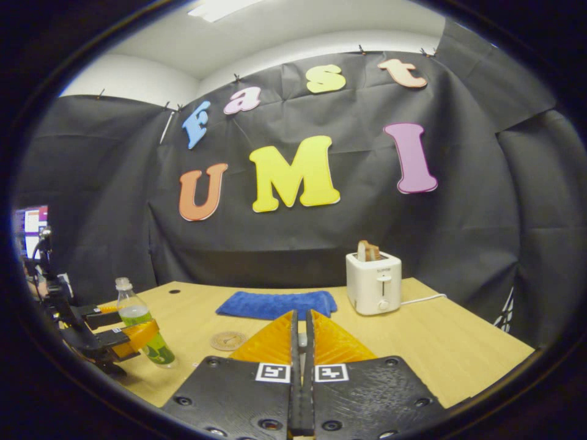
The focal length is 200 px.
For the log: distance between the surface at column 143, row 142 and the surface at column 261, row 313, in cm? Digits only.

126.0

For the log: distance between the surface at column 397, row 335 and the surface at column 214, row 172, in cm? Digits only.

97.9

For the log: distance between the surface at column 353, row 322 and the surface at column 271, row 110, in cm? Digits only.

98.4

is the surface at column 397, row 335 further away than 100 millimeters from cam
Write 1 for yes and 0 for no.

1

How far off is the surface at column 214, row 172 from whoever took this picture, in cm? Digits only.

88.3

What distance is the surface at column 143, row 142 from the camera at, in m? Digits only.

0.894

